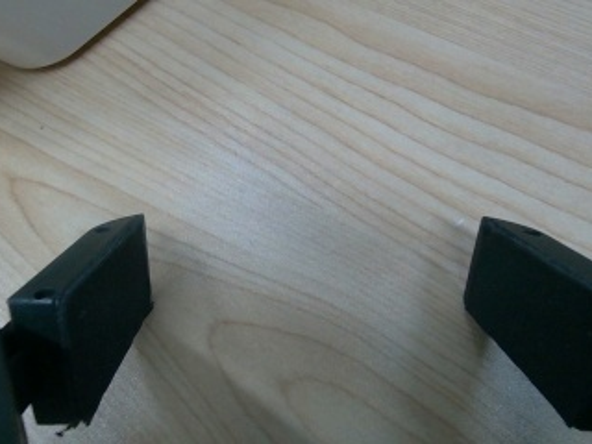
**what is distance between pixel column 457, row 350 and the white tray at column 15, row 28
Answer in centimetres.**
15.2cm.

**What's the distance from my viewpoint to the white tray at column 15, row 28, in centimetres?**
11.4cm.

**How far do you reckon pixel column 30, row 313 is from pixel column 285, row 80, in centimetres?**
10.7cm.

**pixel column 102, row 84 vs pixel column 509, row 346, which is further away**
Pixel column 102, row 84.

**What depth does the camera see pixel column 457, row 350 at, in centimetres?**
9.8cm.

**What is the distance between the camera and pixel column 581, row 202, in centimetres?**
11.9cm.

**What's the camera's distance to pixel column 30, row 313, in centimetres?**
5.6cm.

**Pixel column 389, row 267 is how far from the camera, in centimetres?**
10.7cm.

